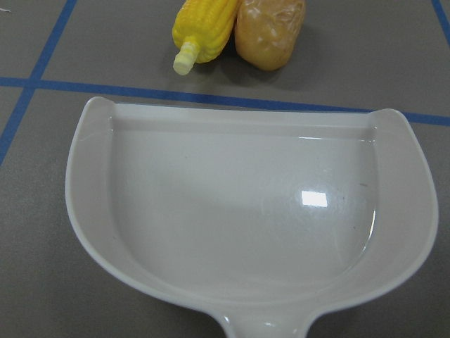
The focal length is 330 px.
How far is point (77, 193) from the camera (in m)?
0.211
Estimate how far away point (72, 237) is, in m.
0.221
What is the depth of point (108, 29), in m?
0.322
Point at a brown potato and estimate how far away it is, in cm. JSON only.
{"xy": [268, 26], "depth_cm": 28.0}
